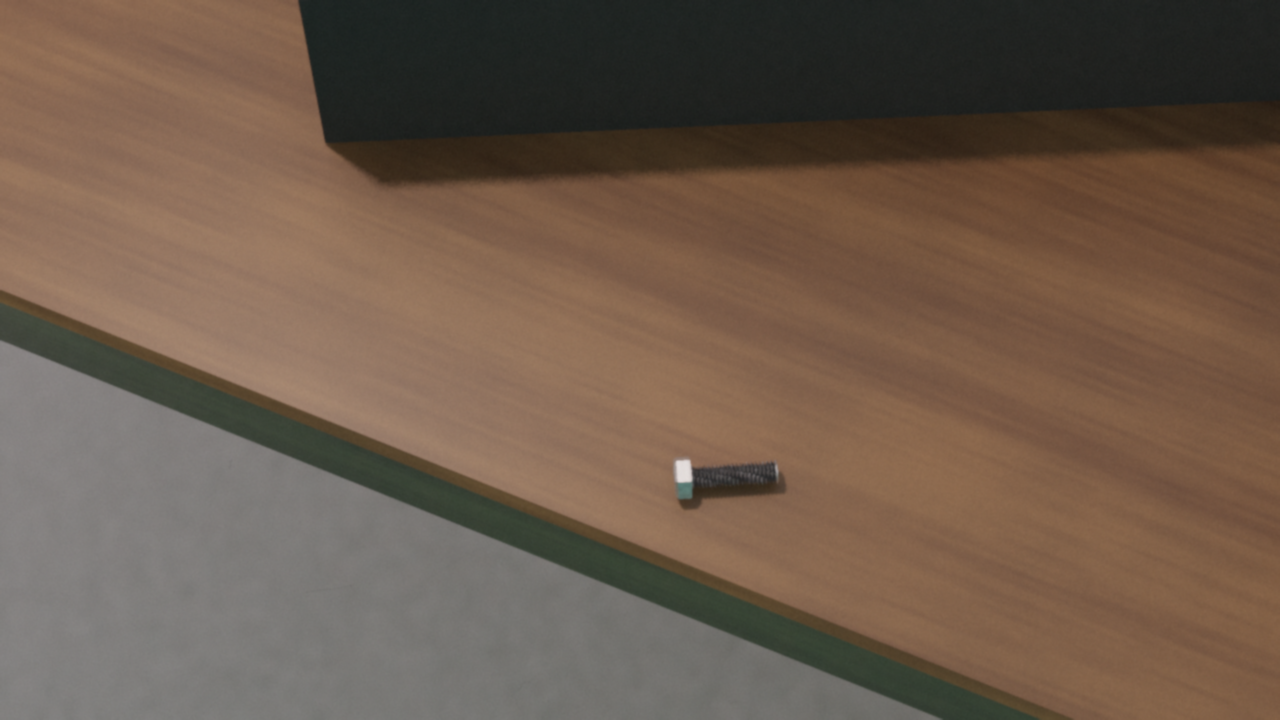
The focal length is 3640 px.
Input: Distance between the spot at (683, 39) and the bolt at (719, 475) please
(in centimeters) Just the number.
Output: 8.8
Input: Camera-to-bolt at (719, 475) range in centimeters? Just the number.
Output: 73.6
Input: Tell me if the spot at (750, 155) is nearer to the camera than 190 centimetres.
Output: yep
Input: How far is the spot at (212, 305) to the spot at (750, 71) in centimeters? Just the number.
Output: 12.2
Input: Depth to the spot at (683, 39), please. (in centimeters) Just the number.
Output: 73.1
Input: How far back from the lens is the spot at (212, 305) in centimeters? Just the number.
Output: 75.6
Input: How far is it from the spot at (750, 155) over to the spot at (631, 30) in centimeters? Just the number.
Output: 5.4
